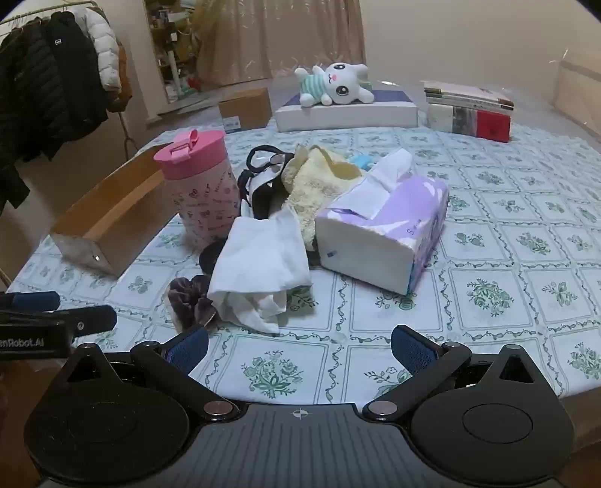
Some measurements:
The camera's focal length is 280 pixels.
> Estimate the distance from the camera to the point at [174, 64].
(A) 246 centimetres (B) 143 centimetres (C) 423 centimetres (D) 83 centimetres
B
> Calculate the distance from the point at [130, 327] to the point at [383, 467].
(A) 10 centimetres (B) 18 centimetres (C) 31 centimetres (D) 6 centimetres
C
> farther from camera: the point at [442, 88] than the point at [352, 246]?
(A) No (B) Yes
B
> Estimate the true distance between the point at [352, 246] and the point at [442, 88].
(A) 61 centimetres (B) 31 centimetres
A
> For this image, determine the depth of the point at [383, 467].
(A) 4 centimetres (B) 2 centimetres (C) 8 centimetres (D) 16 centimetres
A
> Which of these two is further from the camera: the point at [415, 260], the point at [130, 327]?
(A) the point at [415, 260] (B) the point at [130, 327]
B
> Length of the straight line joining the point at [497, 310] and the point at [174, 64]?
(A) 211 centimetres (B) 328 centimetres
A
